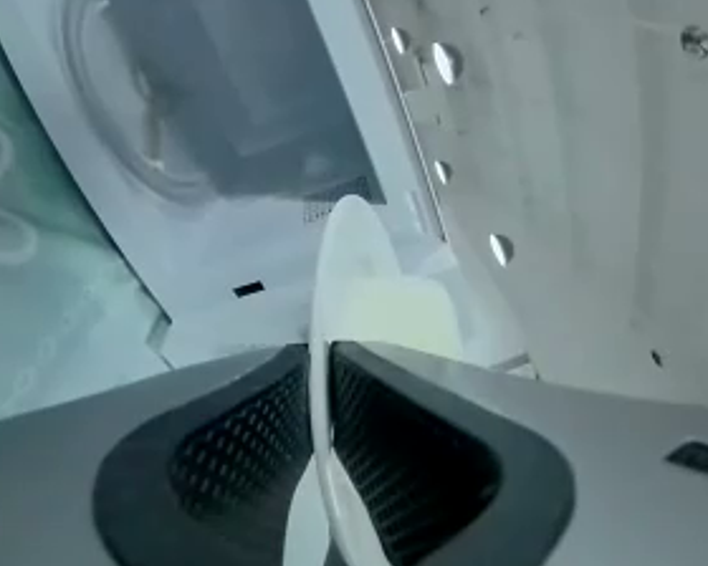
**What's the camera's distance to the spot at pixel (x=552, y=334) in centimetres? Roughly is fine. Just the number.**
569

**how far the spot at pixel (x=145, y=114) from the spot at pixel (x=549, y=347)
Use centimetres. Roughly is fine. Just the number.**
637

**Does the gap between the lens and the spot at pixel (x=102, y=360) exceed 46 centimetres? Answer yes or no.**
no

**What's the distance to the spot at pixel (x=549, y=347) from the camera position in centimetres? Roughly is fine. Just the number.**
570

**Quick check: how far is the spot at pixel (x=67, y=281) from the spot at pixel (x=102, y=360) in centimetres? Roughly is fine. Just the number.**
6

